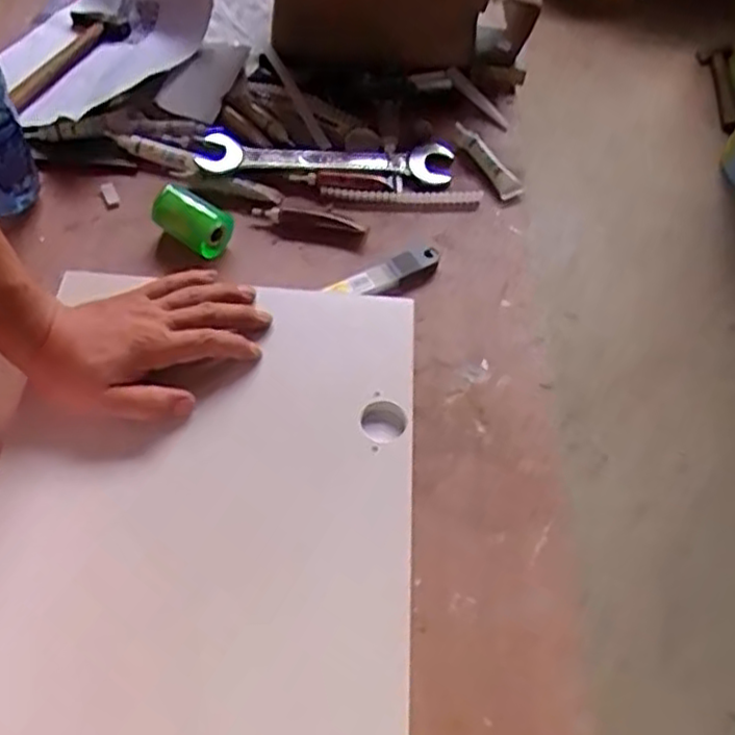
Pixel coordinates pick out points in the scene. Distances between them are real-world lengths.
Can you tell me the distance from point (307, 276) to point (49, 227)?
9.72 inches

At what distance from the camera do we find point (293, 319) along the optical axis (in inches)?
23.91

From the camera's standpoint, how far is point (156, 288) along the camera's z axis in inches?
23.58

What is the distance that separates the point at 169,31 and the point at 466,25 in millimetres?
331

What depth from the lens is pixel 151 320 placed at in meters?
0.560

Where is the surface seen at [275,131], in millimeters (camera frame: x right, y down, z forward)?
(-95, -243, 771)

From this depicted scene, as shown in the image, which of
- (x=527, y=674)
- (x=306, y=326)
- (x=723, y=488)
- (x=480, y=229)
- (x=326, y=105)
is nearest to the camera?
(x=527, y=674)

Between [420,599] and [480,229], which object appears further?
[480,229]

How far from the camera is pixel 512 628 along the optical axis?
52.0 centimetres

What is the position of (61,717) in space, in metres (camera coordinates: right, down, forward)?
(-0.179, 0.206, 0.439)

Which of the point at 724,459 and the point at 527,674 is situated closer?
the point at 527,674

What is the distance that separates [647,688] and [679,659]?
7.3cm

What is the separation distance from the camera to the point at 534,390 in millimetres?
635

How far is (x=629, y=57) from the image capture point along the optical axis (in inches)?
68.04

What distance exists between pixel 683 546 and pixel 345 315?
935 mm

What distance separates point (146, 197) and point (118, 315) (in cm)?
21.3

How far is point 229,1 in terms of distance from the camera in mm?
905

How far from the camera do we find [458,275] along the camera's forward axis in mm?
699

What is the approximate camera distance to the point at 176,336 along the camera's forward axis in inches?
21.64

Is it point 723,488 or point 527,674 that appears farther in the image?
point 723,488

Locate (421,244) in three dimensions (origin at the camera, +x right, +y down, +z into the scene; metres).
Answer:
(0.051, -0.118, 0.715)

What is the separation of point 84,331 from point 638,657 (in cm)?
109.5

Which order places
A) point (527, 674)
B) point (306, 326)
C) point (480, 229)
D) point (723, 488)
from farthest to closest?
point (723, 488), point (480, 229), point (306, 326), point (527, 674)
